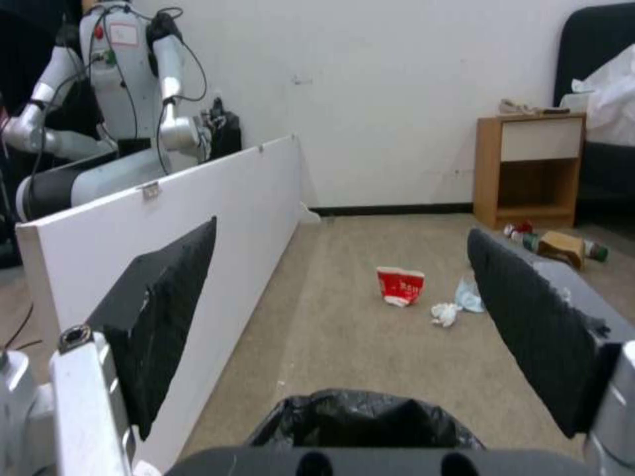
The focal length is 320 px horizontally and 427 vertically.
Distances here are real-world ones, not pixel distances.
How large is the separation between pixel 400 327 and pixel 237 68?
161.0cm

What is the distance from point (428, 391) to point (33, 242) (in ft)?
2.532

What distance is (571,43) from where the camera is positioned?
5.726ft

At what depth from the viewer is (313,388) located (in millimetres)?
809

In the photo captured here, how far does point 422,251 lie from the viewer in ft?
4.975

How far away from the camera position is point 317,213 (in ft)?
6.921

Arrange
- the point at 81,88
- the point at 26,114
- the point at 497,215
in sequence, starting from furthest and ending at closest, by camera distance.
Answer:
the point at 497,215 > the point at 81,88 > the point at 26,114

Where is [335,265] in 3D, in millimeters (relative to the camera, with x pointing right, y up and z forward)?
(80, -99, 1443)

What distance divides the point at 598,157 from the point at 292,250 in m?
1.486

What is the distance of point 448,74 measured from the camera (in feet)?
6.177

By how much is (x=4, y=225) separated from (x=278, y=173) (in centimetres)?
151.0

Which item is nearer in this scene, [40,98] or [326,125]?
[40,98]

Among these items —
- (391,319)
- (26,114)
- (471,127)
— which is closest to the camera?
(391,319)

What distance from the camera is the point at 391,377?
823 mm

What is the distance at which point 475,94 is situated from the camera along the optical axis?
1.886m

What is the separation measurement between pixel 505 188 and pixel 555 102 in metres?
0.454

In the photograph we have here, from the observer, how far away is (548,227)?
168.0 cm

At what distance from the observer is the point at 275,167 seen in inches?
57.48

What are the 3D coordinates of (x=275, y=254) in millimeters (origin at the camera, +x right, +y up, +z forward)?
(-186, -61, 1427)

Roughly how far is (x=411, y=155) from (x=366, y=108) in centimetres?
34.8

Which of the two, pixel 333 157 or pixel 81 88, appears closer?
pixel 81 88

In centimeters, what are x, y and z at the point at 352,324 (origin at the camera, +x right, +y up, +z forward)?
(11.1, -21.5, 104.5)

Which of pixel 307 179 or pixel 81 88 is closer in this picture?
pixel 81 88
